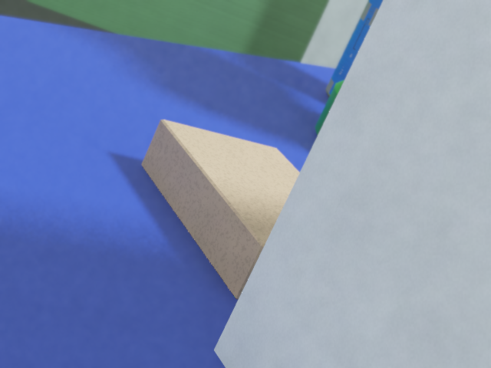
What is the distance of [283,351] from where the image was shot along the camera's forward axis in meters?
0.30

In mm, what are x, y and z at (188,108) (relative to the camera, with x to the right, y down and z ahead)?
(-31, -41, 557)

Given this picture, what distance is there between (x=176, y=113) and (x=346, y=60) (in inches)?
7.82

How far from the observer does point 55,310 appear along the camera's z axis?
0.31 m

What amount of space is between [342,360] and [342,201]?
0.145 feet

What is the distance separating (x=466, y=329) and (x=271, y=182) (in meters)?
0.19

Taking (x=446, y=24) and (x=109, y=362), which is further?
(x=109, y=362)

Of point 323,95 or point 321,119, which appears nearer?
point 321,119

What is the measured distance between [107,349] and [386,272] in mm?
87

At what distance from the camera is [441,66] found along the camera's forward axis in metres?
0.27

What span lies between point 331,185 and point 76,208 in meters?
0.12

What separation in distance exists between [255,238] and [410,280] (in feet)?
0.36

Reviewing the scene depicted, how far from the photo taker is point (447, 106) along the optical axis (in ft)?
0.86

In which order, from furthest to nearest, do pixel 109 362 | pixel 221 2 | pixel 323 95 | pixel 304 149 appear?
pixel 221 2 → pixel 323 95 → pixel 304 149 → pixel 109 362

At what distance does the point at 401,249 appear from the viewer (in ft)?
0.88

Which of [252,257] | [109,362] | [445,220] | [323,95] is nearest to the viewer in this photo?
[445,220]

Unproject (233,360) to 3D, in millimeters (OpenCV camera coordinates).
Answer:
(-4, 55, 318)

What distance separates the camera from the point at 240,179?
1.354 feet

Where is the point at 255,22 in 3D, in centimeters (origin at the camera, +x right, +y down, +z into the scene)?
(3.7, -57.8, 369.4)

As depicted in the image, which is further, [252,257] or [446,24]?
[252,257]

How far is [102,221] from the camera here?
38.1 centimetres

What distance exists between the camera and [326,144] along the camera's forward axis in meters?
0.30

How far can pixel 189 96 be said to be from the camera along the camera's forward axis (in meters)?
0.58
